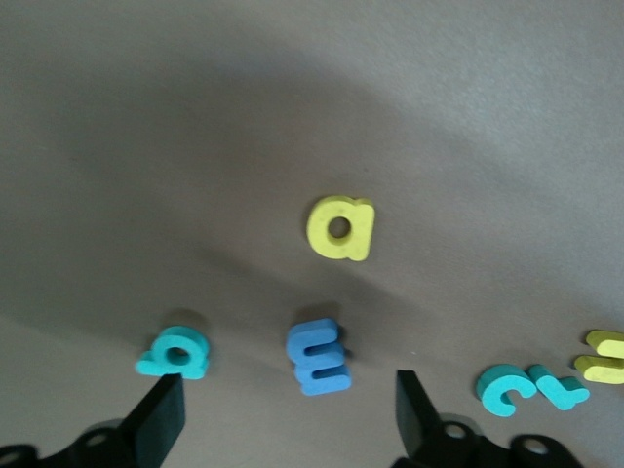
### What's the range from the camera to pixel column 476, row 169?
~144 mm

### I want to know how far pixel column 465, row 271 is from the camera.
~160 mm

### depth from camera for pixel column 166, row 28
~129 mm

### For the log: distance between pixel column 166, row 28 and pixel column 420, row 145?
~99 mm

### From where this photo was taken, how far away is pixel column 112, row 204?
~154 mm

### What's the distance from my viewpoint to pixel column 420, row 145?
~141 mm

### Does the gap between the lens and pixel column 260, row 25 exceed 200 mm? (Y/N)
N

